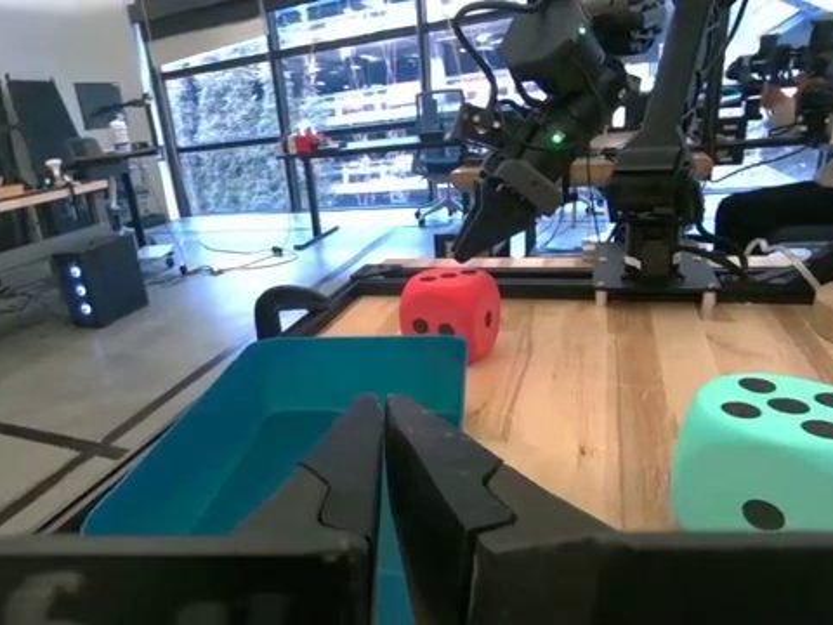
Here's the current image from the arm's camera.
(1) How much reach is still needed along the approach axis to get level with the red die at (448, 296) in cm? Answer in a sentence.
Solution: The axial distance from the jaws to the red die at (448, 296) is 41.5 centimeters.
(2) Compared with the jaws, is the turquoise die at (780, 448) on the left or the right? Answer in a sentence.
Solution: To center on the turquoise die at (780, 448), the arm must translate right.
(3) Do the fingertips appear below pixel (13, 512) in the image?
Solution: No.
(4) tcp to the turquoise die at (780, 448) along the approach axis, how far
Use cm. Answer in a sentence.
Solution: To be level with the turquoise die at (780, 448), the gripper must still advance 12.6 centimeters.
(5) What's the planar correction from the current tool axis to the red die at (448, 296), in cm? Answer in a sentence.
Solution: To line the gripper up with the red die at (448, 296) in its own frame, it should move 9.6 centimeters to the right and 10.8 centimeters down.
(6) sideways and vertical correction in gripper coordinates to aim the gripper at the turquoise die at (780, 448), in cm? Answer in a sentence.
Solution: Aligning the claw with the turquoise die at (780, 448) in the gripper's frame takes 19.6 centimeters to the right and 9.0 centimeters down.
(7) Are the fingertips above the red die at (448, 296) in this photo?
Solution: No.
